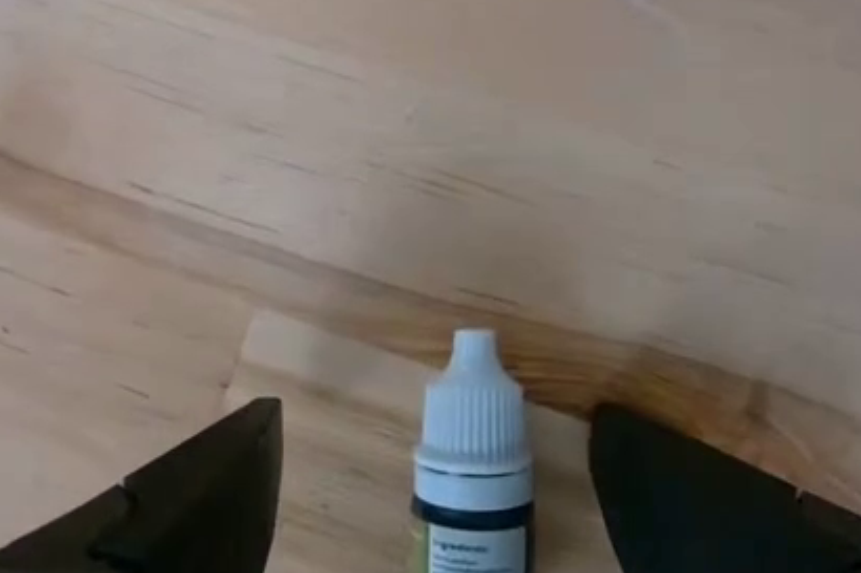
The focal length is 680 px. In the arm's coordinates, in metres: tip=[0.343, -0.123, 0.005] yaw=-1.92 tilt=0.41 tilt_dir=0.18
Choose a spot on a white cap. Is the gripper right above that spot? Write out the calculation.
White cap: pixel (475, 446)
Going straight down, the gripper lands at: (452, 438)
Offset right in the picture: about 0.005 m
Offset up in the picture: about 0.001 m
Picture right, in the arm's axes = (cos(yaw), sin(yaw)) = (cos(-1.92), sin(-1.92)) = (-0.342, -0.940)
Picture up, in the arm's axes = (-sin(yaw), cos(yaw)) = (0.940, -0.342)
Move = offset right * picture right + offset up * picture up = 0.005 * (-0.342, -0.940) + 0.001 * (0.940, -0.342) = (-0.001, -0.005) m
New position = tip + move = (0.343, -0.123) + (-0.001, -0.005) = (0.342, -0.128) m
Distance to move = sqrt((-0.001)^2 + (-0.005)^2) = 0.005 m
Lined up (within 0.02 m)? 0.005 < 0.02, so yes
